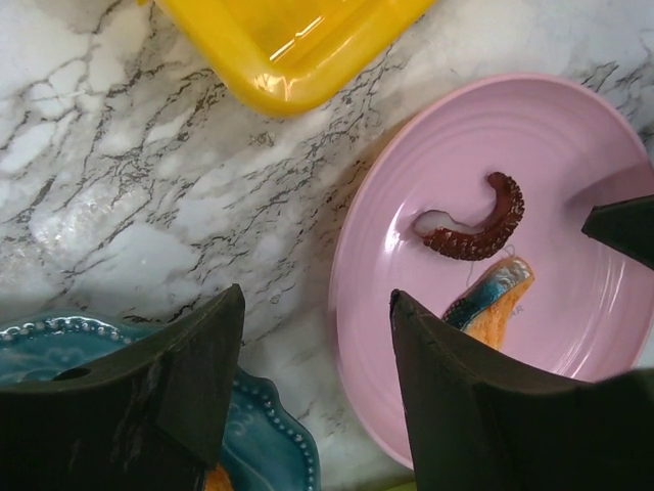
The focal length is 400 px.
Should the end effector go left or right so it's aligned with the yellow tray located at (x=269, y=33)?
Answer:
Left.
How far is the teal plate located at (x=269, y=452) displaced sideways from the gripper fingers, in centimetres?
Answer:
Left 2.0 cm.
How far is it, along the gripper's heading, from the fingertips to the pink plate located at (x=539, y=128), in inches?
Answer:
4.0 in.
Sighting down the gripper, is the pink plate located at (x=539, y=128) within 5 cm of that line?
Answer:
Nope.
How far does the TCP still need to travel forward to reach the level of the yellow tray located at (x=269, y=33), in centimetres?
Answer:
9.1 cm.
